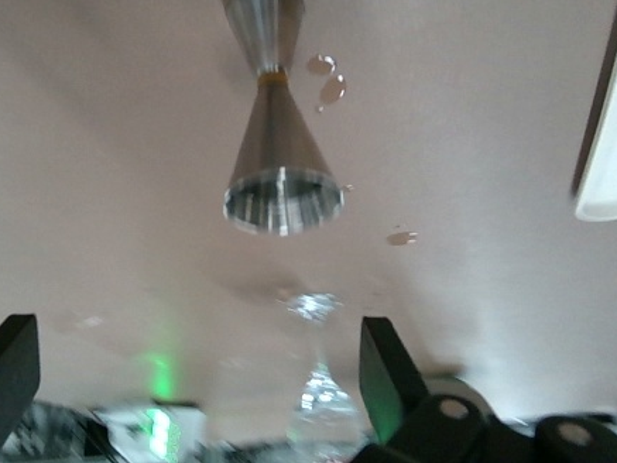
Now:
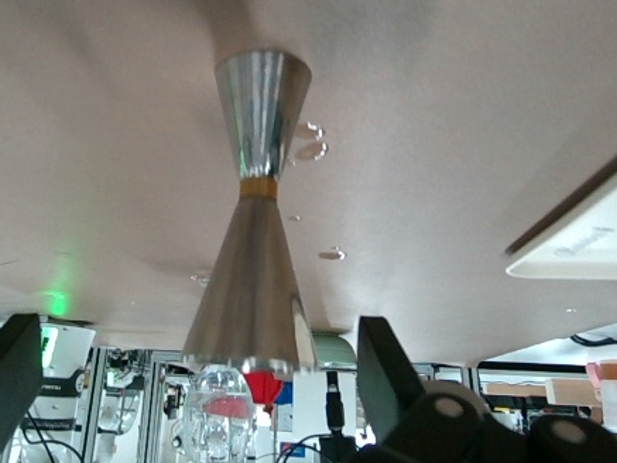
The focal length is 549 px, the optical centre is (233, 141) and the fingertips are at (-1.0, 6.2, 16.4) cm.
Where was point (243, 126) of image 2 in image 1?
[251, 39]
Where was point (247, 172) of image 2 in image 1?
[260, 71]
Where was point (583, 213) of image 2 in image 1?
out of view
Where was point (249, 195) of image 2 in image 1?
[263, 84]
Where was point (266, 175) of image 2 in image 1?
[276, 71]
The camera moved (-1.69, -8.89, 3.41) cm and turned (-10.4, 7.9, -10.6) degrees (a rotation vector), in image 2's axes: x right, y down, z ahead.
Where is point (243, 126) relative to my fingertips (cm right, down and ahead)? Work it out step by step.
Same point in image 1: (251, 39)
Lens distortion: small
With the camera's turn undone = (251, 39) rotated by (10.4, -7.9, 10.6) degrees = (203, -71)
Disparity in y = -71 - 126 = -197 px
Pixels from centre = -71 - 141 = -212 px
Depth = (focal length * move down - pixels from centre * move ahead) / disparity = (549 * (-8.89) - (-212) * 3.41) / (-197) = (-4880.61 - (-722.92)) / (-197) = -4157.69 / (-197) = 21.1 cm
Right of the camera = (x - centre x) * depth / focal length = (243 - 233) * 21.1 / 549 = 0.4 cm
Down from the camera = (y - centre y) * depth / focal length = (126 - 141) * 21.1 / 549 = -0.6 cm
Offset = (right, down, depth) - fingertips = (0.4, -0.6, 21.1) - (-1.0, 6.2, 16.4) = (1.4, -6.8, 4.7) cm
Between the fingers? no
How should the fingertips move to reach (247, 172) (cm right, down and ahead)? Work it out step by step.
Same point in image 1: (260, 71)
Lens distortion: small
With the camera's turn undone = (260, 71) rotated by (10.4, -7.9, 10.6) degrees = (206, -34)
Disparity in y = -34 - 172 = -206 px
Pixels from centre = -34 - 141 = -175 px
Depth = (focal length * move down - pixels from centre * move ahead) / disparity = (549 * (-8.89) - (-175) * 3.41) / (-206) = (-4880.61 - (-596.75)) / (-206) = -4283.86 / (-206) = 20.8 cm
Right of the camera = (x - centre x) * depth / focal length = (247 - 233) * 20.8 / 549 = 0.5 cm
Down from the camera = (y - centre y) * depth / focal length = (172 - 141) * 20.8 / 549 = 1.2 cm
Offset = (right, down, depth) - fingertips = (0.5, 1.2, 20.8) - (-1.0, 6.2, 16.4) = (1.5, -5.0, 4.4) cm
Between the fingers? no
